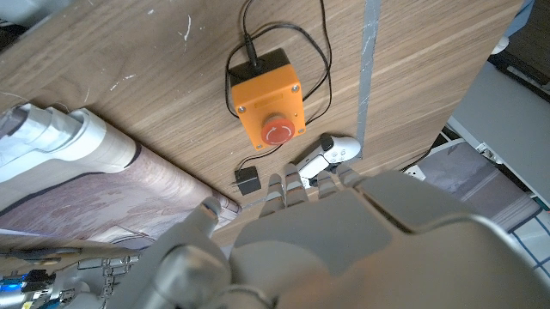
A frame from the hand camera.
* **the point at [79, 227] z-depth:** 14.8in.
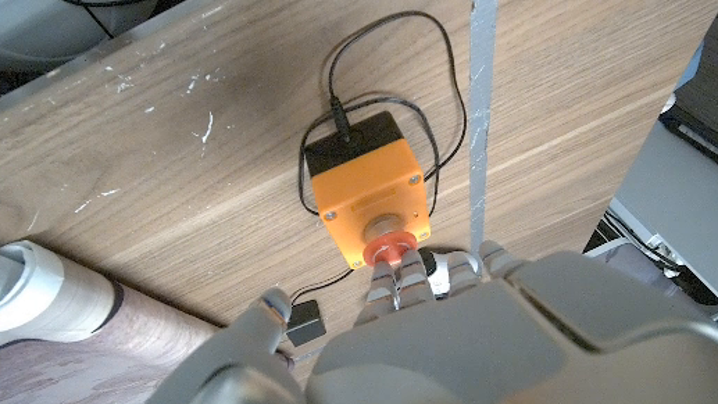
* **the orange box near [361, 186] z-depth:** 7.2in.
